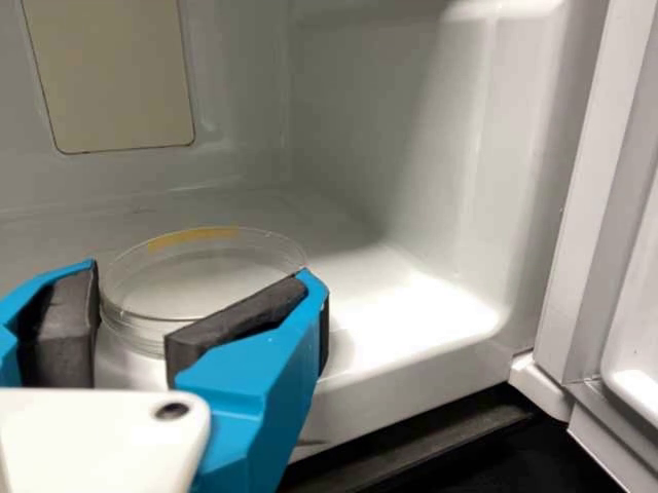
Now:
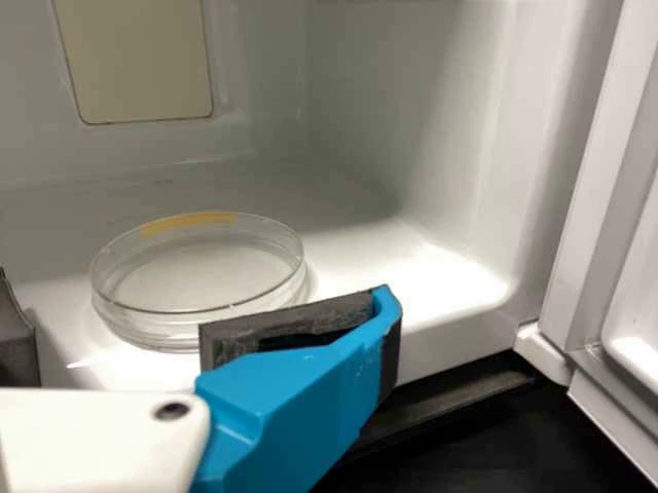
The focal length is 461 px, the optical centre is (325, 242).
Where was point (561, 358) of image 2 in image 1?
[559, 392]
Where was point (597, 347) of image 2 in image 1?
[597, 380]
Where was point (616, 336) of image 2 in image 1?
[616, 369]
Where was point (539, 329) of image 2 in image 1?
[534, 360]
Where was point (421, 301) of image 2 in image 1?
[408, 333]
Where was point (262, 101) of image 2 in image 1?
[245, 128]
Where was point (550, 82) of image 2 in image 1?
[534, 102]
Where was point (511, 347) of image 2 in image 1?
[506, 380]
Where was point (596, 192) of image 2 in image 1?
[587, 215]
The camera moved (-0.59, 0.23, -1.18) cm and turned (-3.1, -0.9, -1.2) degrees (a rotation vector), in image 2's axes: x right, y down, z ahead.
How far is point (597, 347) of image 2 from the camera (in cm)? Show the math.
Same point in image 1: (597, 380)
Lens distortion: small
Without the rotation = (597, 380) rotated by (3.1, 0.9, 1.2) degrees = (600, 360)
Parallax in y = 360 − 347 = 13 px
Pixels from centre = 360 − 242 = 118 px
Depth = (focal length × move down − pixels from centre × move ahead) / parallax = (461 × 0.23 − 118 × (-1.18)) / 13 = (106.03 − (-139.24)) / 13 = 245.27 / 13 = 18.9 cm
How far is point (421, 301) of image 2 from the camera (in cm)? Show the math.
Same point in image 1: (408, 333)
Lens distortion: small
Without the rotation = (408, 333) rotated by (3.1, 0.9, 1.2) degrees = (413, 309)
Parallax in x = 413 − 421 = -8 px, too small to triangulate
Estimated depth ≈ 22.8 cm
